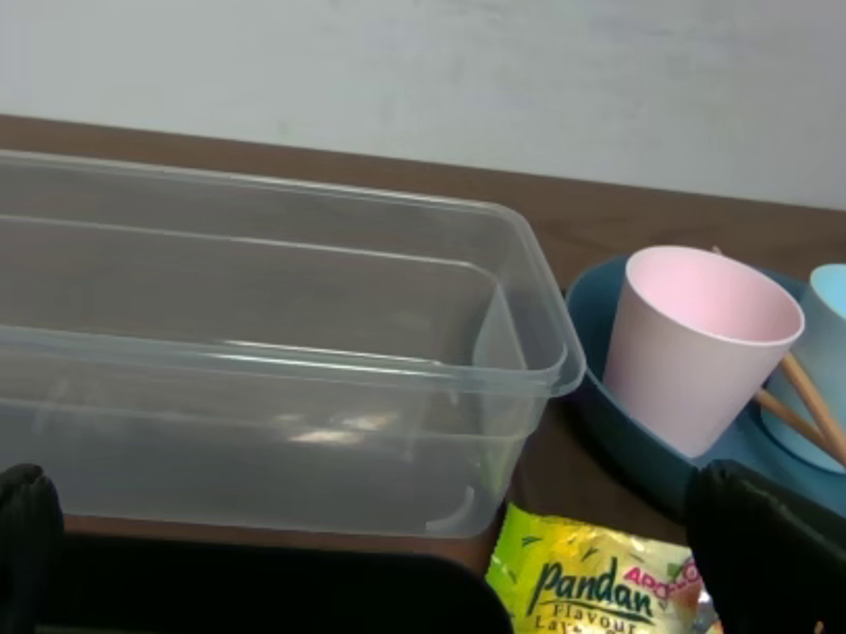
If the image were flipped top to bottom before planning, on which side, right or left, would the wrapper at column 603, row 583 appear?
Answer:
Right.
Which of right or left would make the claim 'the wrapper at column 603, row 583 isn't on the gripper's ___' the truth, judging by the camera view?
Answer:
Left.
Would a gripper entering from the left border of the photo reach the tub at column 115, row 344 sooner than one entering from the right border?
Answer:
Yes.
